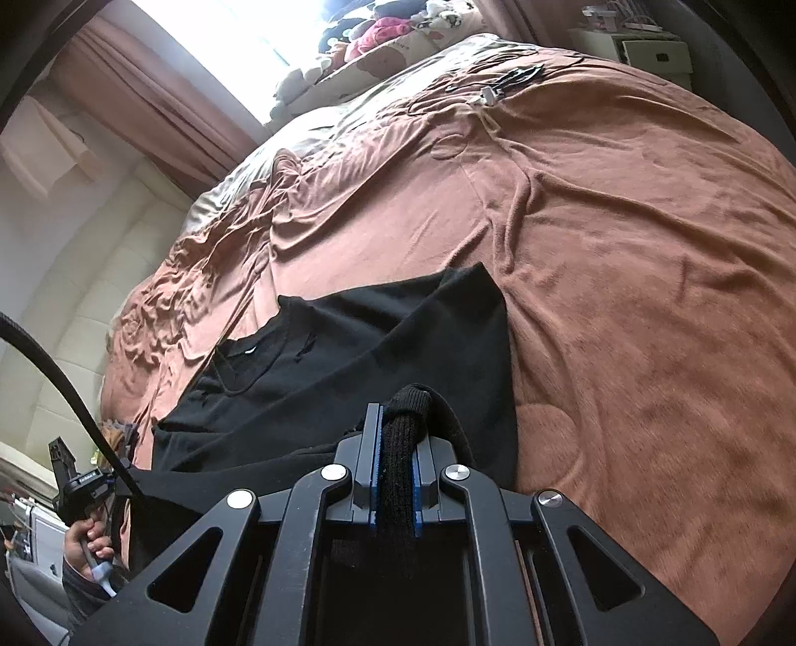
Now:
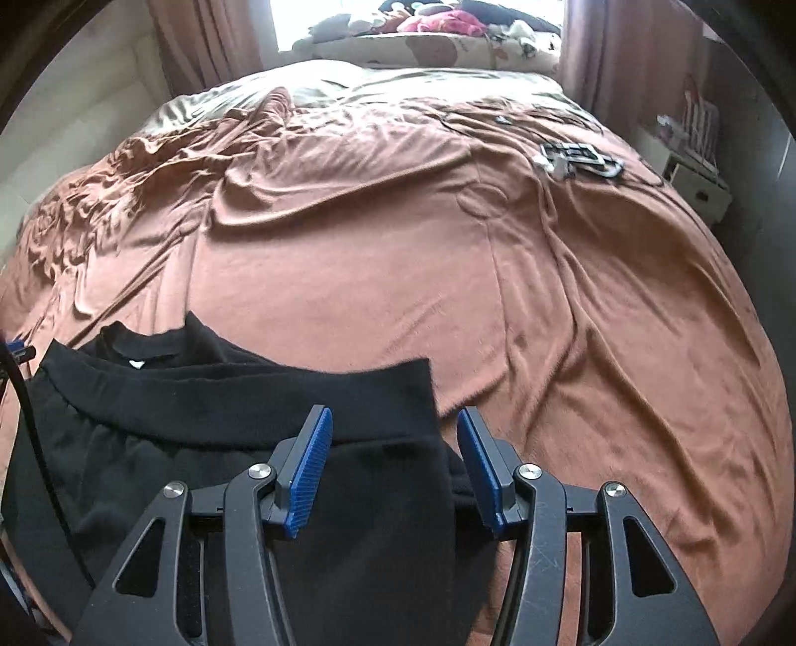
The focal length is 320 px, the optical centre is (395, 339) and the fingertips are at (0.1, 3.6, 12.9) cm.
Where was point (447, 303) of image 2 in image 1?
[439, 211]
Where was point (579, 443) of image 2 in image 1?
[556, 239]
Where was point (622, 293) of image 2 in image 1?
[567, 146]
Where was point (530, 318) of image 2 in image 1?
[497, 192]
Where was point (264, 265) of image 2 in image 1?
[324, 253]
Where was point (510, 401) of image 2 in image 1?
[493, 237]
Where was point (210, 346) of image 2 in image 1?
[301, 304]
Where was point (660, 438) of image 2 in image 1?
[636, 213]
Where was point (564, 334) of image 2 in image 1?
[521, 187]
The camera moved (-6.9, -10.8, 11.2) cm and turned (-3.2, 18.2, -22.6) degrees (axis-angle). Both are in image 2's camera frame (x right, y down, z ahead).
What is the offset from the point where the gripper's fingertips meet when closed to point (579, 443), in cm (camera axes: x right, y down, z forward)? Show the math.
Same point in image 1: (556, 239)
Lens distortion: too large to triangulate
Depth by eye ≈ 16.1 cm
Right of the camera ≈ 11.0 cm
Down from the camera ≈ 6.2 cm
From the fingertips = (right, down, depth) - fingertips = (11.0, 6.2, 16.1) - (0.1, 3.6, 12.9) = (10.9, 2.6, 3.2) cm
Between the fingers? no
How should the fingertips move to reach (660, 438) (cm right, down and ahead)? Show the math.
Same point in image 1: (636, 213)
Lens distortion: too large to triangulate
Depth by eye ≈ 14.8 cm
Right of the camera ≈ 17.5 cm
Down from the camera ≈ 6.6 cm
From the fingertips = (right, down, depth) - fingertips = (17.5, 6.6, 14.8) - (0.1, 3.6, 12.9) = (17.4, 3.0, 1.9) cm
Between the fingers? no
